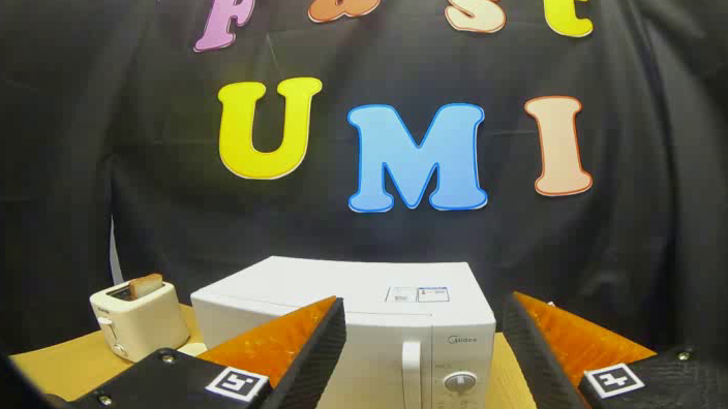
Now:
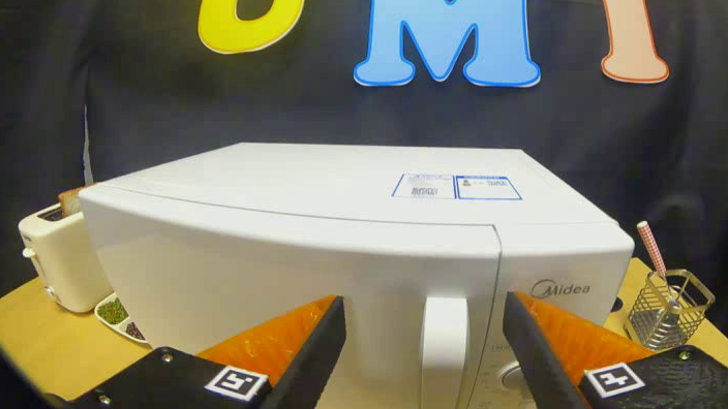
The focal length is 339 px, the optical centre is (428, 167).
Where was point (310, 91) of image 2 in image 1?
[317, 213]
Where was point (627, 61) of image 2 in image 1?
[556, 179]
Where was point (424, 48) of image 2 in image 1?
[400, 183]
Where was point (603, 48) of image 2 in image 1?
[537, 170]
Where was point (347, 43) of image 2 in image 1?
[342, 177]
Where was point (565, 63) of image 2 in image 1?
[507, 186]
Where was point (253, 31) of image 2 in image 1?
[268, 162]
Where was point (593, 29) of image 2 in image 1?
[530, 154]
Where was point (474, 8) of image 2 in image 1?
[436, 150]
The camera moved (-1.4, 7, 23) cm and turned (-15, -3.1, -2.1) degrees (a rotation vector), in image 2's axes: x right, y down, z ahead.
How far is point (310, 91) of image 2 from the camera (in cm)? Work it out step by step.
In image 1: (317, 213)
Lens distortion: too large to triangulate
Depth by eye ~ 58.0 cm
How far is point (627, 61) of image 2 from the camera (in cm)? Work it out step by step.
In image 1: (556, 179)
Lens distortion: too large to triangulate
Depth by eye ~ 53.8 cm
